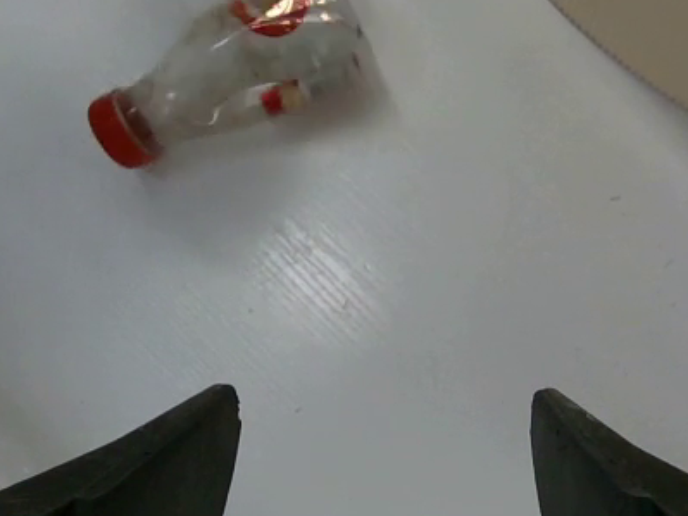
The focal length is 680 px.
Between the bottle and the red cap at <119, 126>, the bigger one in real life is the bottle.
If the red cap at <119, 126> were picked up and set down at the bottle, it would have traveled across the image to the right.
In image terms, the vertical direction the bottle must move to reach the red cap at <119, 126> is down.
